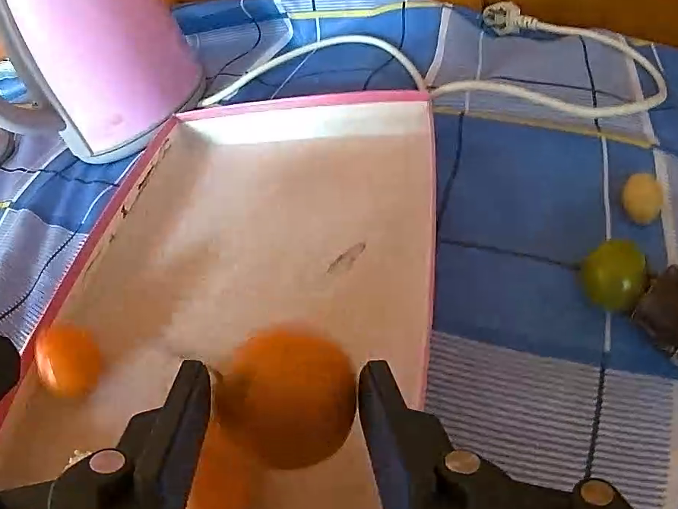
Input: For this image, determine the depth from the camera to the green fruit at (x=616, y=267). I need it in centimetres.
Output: The range from the camera to the green fruit at (x=616, y=267) is 16.4 centimeters.
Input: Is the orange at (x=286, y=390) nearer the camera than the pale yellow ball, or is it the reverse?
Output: Measured from the camera, the closer of the orange at (x=286, y=390) and the pale yellow ball is the orange.
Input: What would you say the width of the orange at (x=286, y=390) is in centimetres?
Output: The orange at (x=286, y=390) is roughly 3.4 centimeters across.
